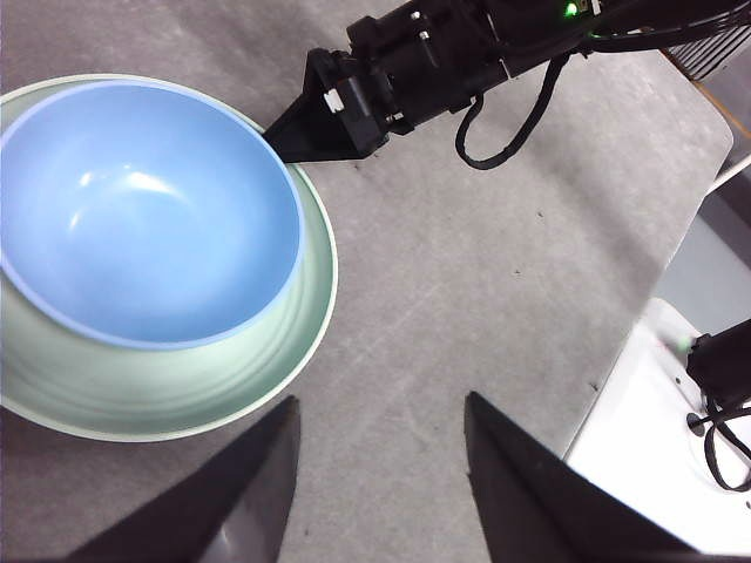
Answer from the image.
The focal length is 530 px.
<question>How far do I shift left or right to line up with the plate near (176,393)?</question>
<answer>left 3.9 inches</answer>
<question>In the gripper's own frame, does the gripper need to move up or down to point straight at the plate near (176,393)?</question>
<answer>down</answer>
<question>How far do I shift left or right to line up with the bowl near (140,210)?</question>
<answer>left 5.2 inches</answer>
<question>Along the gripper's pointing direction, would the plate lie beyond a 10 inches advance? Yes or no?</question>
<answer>no</answer>
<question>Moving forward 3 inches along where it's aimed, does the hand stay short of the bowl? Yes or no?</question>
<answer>yes</answer>
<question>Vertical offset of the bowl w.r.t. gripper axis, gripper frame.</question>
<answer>up 0.3 inches</answer>
